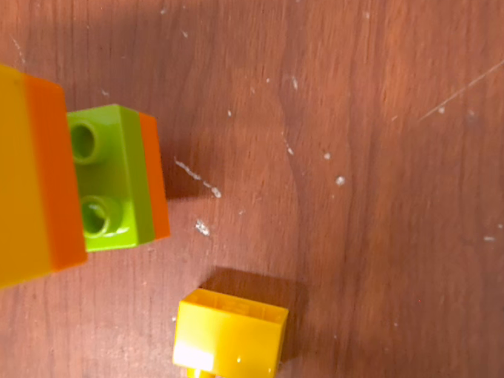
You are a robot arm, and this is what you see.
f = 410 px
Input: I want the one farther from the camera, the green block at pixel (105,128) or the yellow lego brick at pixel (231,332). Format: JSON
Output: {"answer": "yellow lego brick"}
